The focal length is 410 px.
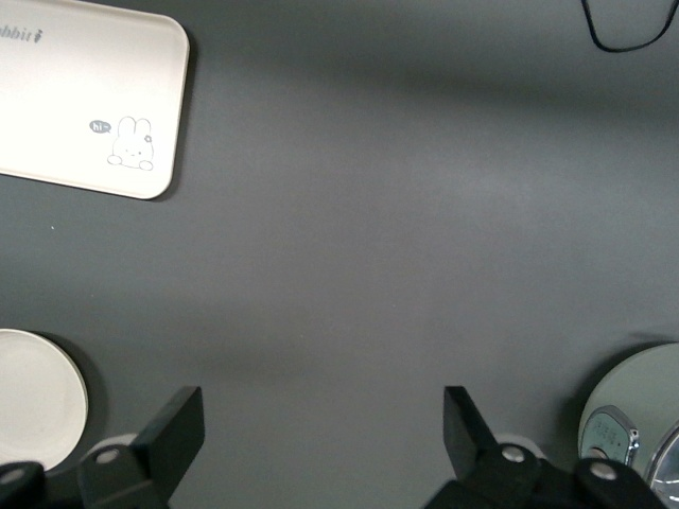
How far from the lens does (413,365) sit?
0.528m

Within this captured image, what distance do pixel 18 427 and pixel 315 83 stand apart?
0.608 metres

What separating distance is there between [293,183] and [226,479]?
409 mm

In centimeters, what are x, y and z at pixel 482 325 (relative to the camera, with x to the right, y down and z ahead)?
(17.7, 8.7, 51.9)

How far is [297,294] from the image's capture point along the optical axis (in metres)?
0.526

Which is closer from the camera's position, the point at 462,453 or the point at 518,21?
the point at 462,453

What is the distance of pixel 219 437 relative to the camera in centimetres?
55.0

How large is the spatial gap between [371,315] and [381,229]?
110 millimetres

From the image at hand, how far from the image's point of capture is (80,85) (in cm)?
51.2

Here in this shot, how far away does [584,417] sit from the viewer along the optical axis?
1.601ft

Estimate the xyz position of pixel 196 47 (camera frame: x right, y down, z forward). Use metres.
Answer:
(-0.180, -0.258, 0.503)

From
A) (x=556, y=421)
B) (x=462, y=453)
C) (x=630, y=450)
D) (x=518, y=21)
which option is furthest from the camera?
(x=556, y=421)

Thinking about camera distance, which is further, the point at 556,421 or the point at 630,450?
the point at 556,421

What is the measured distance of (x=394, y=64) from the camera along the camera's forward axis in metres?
0.494

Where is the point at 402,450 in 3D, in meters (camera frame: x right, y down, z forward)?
(0.080, 0.256, 0.539)

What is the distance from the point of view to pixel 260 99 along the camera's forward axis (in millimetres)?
506

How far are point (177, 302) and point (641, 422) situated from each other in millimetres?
544

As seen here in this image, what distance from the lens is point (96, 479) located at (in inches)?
3.85

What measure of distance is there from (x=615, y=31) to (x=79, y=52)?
65.1 centimetres

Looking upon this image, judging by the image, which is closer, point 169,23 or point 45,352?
point 169,23

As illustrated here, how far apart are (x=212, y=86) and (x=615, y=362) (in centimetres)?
61.4

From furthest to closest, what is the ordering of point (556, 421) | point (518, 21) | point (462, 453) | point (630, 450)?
point (556, 421)
point (518, 21)
point (630, 450)
point (462, 453)

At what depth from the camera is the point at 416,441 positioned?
537 mm
